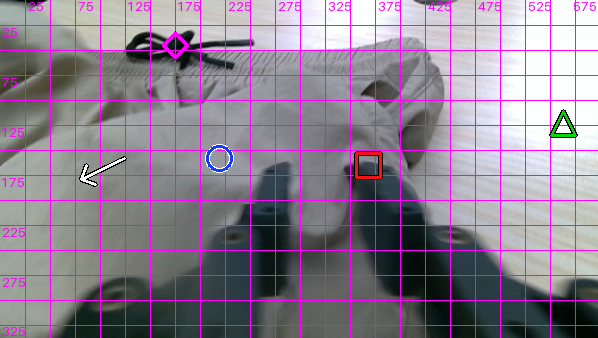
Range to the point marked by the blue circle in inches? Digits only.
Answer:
6.6
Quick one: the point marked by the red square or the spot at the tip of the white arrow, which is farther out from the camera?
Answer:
spot at the tip of the white arrow
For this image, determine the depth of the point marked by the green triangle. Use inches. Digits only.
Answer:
7.7
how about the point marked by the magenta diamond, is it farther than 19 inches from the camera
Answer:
no
